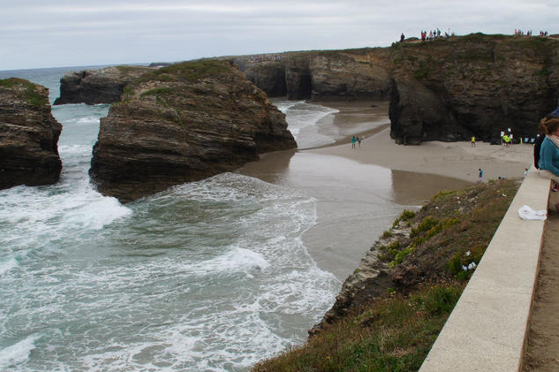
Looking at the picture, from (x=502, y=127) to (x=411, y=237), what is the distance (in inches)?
1082

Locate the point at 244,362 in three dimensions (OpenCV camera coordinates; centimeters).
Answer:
(-64, 321, 897)

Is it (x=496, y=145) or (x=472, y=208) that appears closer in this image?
(x=472, y=208)

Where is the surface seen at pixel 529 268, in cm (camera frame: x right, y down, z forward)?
(245, 80, 467)

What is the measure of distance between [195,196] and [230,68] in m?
11.6

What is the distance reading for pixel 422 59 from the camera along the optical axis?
3600 cm

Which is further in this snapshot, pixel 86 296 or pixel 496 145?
pixel 496 145

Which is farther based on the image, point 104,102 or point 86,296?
point 104,102

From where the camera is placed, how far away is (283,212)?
1961 cm

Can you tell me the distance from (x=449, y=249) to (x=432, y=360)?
4.09 metres

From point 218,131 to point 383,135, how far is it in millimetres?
16129

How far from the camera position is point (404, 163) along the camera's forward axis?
93.9ft

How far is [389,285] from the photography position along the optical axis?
792cm

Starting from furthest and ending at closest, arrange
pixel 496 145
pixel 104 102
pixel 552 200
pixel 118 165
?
pixel 104 102 → pixel 496 145 → pixel 118 165 → pixel 552 200

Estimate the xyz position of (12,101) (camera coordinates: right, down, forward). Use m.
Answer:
(-14.32, -4.53, 28.40)

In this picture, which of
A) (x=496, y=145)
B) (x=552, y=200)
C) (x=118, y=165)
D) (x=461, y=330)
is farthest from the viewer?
(x=496, y=145)

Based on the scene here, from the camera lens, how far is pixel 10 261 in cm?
1581

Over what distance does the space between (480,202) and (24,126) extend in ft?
83.6

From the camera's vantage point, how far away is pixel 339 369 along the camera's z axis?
5.08 metres

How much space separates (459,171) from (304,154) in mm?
10594

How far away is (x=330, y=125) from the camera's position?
48272 millimetres

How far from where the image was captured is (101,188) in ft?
83.8

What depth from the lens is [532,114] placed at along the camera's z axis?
32204 mm
